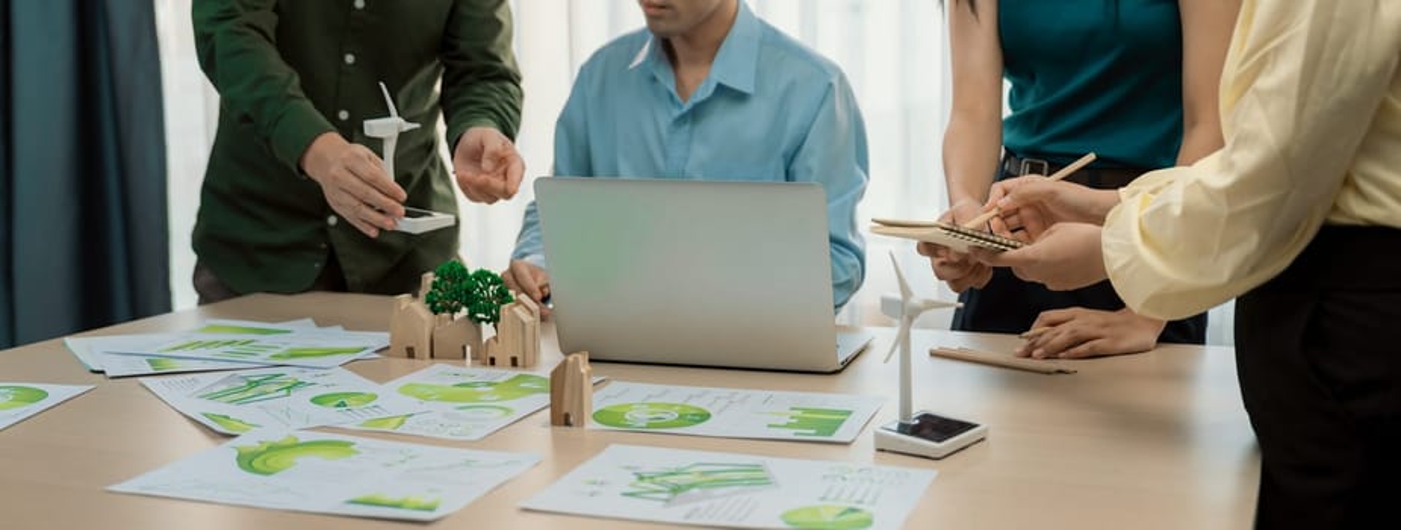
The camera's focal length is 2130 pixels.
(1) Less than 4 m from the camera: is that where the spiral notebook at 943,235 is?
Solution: Yes.
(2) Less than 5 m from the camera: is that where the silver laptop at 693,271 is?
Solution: Yes.
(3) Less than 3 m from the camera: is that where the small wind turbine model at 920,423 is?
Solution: Yes.
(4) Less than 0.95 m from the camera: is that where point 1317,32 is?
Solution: No.
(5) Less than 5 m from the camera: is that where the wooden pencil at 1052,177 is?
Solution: Yes.
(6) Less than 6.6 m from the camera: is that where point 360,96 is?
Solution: Yes.
